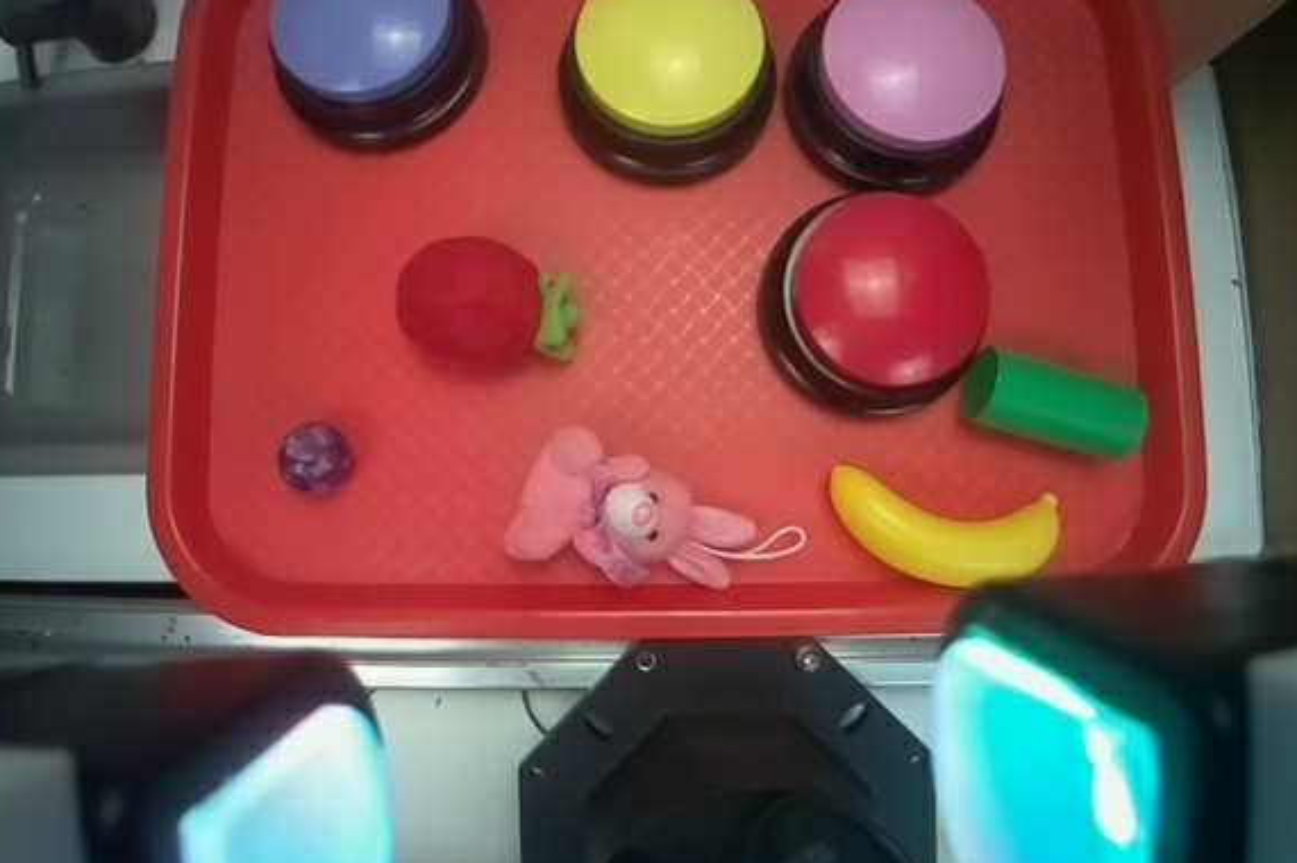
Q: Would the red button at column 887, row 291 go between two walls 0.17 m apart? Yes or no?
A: yes
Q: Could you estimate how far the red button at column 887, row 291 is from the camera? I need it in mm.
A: Somewhere near 254 mm.
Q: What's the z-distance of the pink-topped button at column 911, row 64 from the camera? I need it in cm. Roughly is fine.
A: About 27 cm.
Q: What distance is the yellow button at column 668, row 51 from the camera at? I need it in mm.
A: Roughly 266 mm.
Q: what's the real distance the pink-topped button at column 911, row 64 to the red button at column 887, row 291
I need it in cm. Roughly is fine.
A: Just about 9 cm.
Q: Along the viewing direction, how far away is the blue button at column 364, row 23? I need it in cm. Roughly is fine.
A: The blue button at column 364, row 23 sits about 27 cm away.
